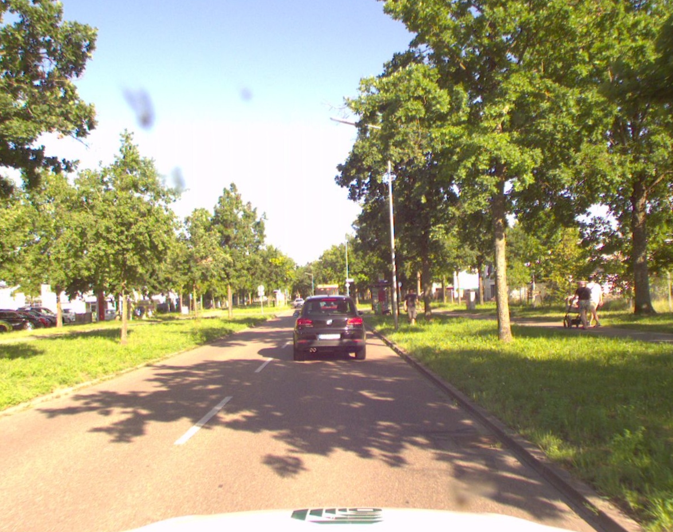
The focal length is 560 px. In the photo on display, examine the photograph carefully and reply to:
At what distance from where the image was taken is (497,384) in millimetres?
8257

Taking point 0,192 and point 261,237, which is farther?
point 261,237

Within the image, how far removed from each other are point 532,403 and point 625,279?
23643mm

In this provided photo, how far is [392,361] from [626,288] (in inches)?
930

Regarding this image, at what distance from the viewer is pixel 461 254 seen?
147ft

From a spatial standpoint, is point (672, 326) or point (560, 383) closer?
point (560, 383)

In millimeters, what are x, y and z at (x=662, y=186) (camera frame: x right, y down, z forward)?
(13542, -3210, 23494)

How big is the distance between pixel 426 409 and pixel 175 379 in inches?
242

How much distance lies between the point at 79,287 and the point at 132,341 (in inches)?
1075

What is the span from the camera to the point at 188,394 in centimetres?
932

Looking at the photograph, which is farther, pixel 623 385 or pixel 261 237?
pixel 261 237

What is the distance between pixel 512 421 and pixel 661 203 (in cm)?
2292

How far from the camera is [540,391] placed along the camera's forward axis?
24.4ft

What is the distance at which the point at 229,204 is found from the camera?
4329 centimetres

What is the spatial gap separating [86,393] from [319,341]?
517 cm

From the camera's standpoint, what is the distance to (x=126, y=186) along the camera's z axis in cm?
2137

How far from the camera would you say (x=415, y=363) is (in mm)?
12493

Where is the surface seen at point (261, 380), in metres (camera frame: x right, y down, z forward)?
(-1.43, 2.17, 10.49)

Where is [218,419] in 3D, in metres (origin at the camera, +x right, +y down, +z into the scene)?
(-1.54, 1.99, 7.13)

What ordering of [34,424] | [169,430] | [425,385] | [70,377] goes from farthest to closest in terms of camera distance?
[70,377], [425,385], [34,424], [169,430]

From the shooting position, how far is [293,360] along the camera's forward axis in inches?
548

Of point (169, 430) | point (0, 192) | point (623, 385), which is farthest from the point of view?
point (0, 192)

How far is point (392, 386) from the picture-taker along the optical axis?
962cm
